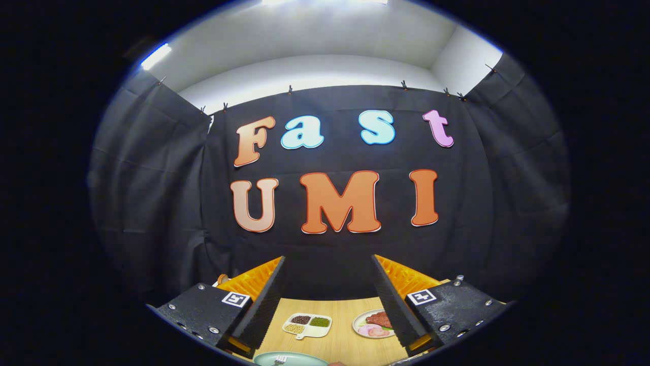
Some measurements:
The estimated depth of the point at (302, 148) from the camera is 76 centimeters.
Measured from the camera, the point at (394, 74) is 80 centimeters away.
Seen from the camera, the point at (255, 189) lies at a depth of 77 centimeters.
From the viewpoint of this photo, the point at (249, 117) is 83 centimeters away.
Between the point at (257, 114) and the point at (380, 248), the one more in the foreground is the point at (380, 248).
